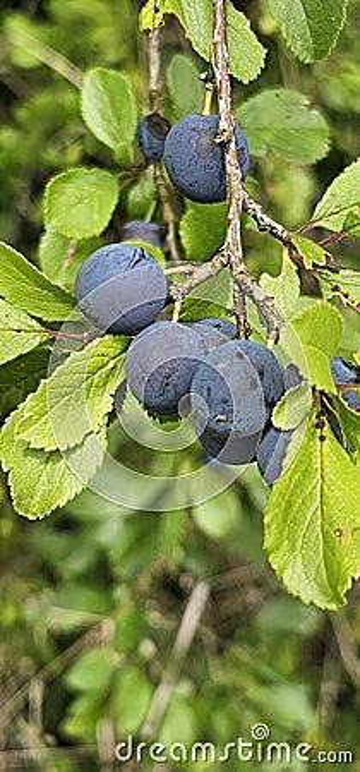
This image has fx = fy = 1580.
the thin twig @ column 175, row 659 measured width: 0.5 cm
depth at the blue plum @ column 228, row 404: 31.6 cm
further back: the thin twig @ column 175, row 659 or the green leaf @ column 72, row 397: The thin twig
